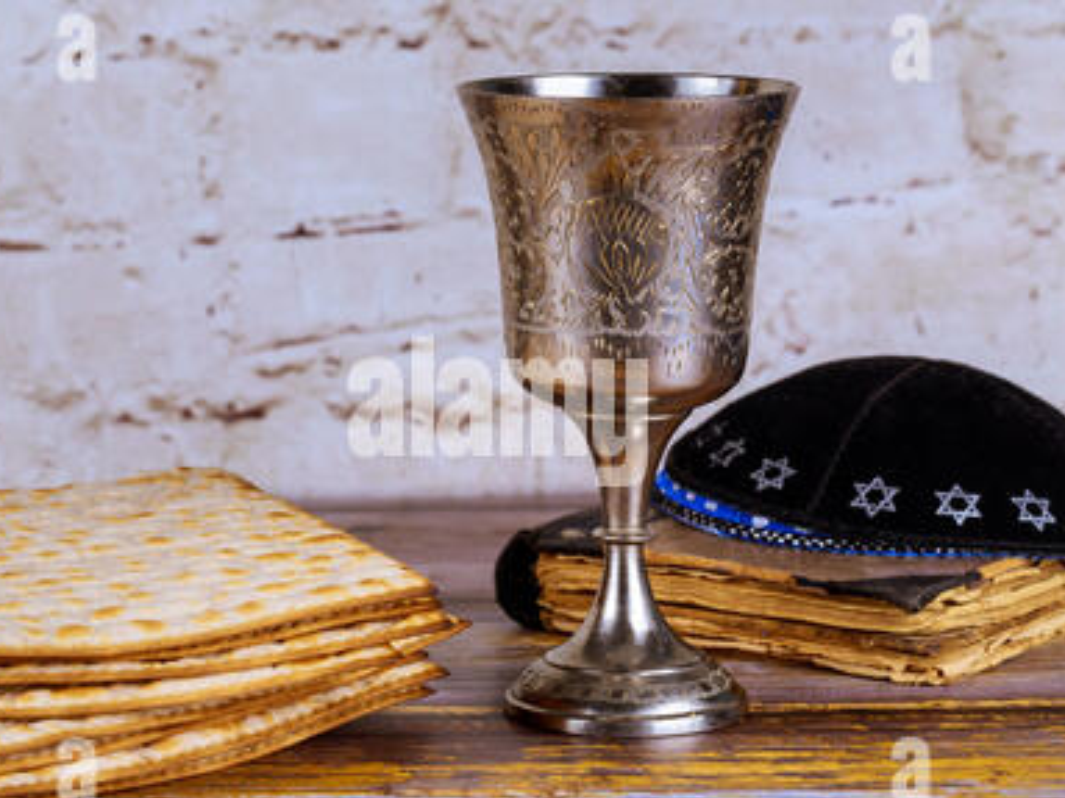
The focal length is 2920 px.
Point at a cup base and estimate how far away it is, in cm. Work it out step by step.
Position in the image: (627, 699)
Edge pixels: (507, 699), (743, 699)
Apparent span = 743 − 507 = 236 px
Real span ≈ 5.3 cm
Distance from the camera = focal length × real span / apparent span = 2920 × 5.3 / 236 = 65.6 cm
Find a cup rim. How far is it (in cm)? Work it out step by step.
Position in the image: (629, 87)
Edge pixels: (457, 87), (796, 87)
Apparent span = 796 − 457 = 339 px
Real span ≈ 7.5 cm
Distance from the camera = focal length × real span / apparent span = 2920 × 7.5 / 339 = 64.6 cm
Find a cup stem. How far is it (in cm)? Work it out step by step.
Position in the image: (627, 624)
Edge pixels: (624, 735), (629, 418)
Apparent span = √((629 − 624)² + (735 − 418)²) = 317 px
Real span ≈ 7.2 cm
Distance from the camera = focal length × real span / apparent span = 2920 × 7.2 / 317 = 66.3 cm
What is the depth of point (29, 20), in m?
0.954
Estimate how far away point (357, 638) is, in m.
0.636
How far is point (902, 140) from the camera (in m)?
0.954
